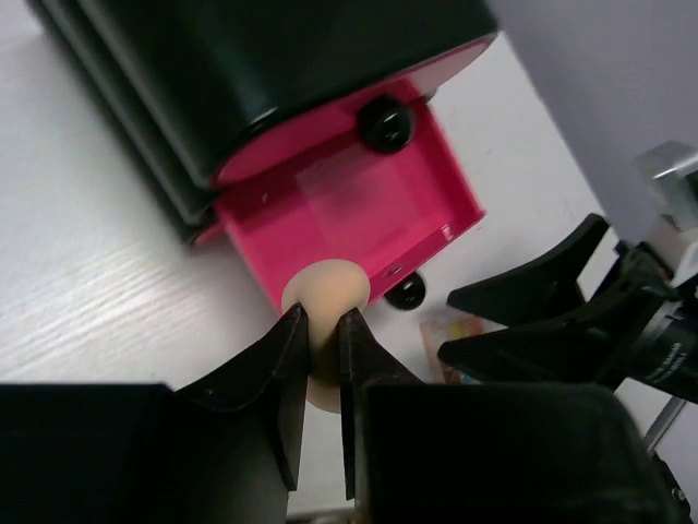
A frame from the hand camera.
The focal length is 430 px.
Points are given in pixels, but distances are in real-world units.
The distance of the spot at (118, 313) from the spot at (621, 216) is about 0.576 metres.
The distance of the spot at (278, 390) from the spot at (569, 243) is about 0.284 metres.
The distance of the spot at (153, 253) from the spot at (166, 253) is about 0.009 metres.
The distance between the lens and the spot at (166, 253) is 0.311 metres.
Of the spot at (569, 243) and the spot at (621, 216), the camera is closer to the spot at (569, 243).
